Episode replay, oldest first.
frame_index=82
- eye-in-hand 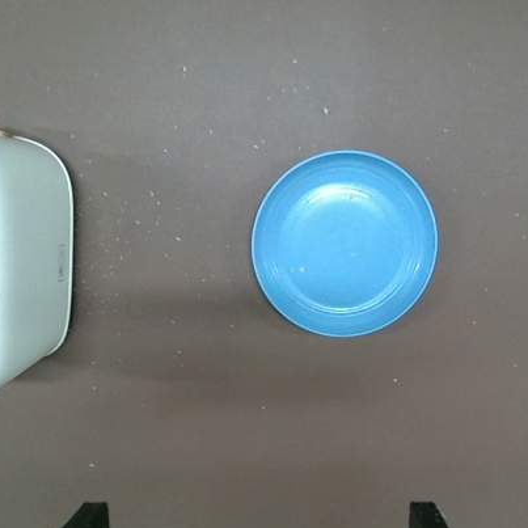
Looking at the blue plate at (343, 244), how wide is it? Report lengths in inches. 7.8 in
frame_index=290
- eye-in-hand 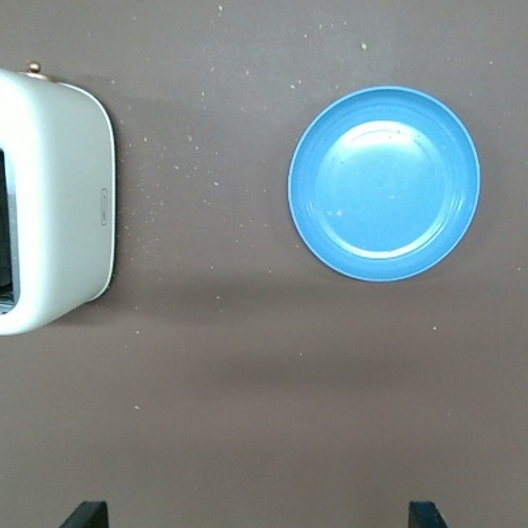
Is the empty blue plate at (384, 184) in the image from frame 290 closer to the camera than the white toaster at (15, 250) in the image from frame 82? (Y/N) N
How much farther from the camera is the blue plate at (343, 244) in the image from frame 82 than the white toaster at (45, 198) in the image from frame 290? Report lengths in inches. 5.6 in
